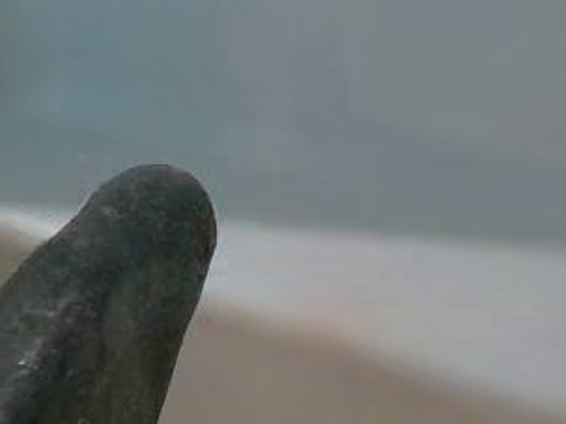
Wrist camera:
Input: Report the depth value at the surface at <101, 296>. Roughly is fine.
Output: Approximately 70mm
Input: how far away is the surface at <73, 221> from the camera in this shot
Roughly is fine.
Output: Approximately 85mm
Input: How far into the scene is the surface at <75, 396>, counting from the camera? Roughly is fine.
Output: Approximately 65mm
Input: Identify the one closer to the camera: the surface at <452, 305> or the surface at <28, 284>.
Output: The surface at <28, 284>
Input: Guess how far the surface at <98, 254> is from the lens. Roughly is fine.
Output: Approximately 74mm
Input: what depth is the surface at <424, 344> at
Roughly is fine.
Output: Approximately 157mm
